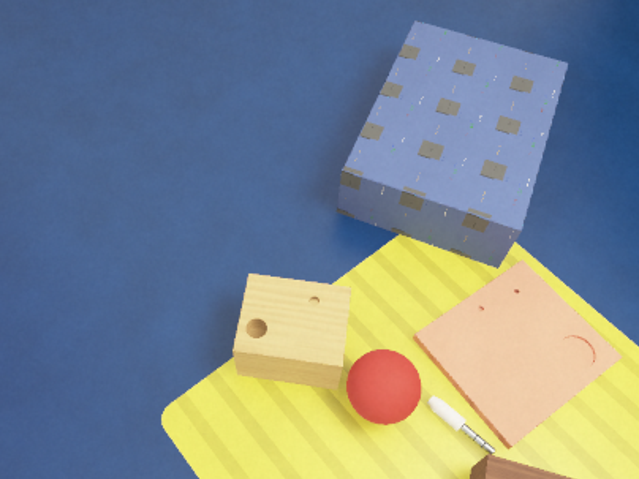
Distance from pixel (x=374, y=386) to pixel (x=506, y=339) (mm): 139
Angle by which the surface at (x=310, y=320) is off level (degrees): 0
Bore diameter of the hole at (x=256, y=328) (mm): 16
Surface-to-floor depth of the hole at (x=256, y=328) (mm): 16
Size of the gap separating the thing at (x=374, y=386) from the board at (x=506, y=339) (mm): 31
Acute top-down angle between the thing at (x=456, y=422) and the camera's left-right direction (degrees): 42
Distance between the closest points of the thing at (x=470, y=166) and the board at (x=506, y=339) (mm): 7
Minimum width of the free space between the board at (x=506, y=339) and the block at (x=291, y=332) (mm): 58
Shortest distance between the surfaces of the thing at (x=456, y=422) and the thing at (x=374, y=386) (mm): 15
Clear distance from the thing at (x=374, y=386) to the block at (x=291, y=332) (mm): 5
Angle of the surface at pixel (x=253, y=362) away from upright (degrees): 0
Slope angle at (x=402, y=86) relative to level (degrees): 0
